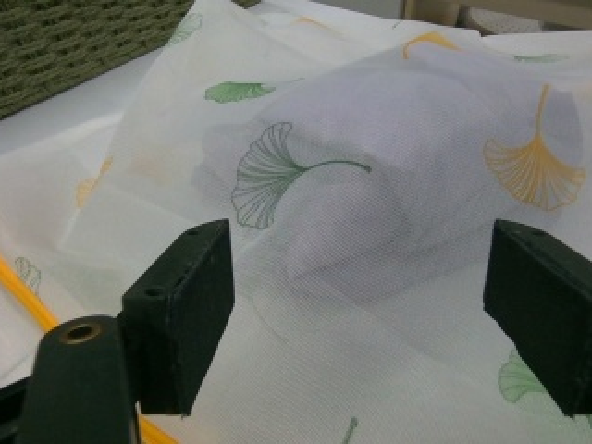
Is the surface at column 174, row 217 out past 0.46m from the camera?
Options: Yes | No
No
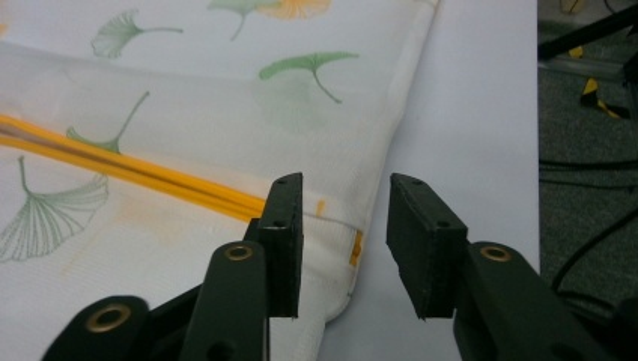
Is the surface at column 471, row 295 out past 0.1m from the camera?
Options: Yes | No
No
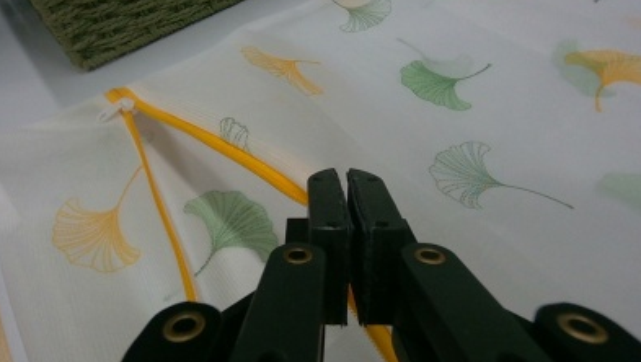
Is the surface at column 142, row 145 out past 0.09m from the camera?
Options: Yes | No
Yes
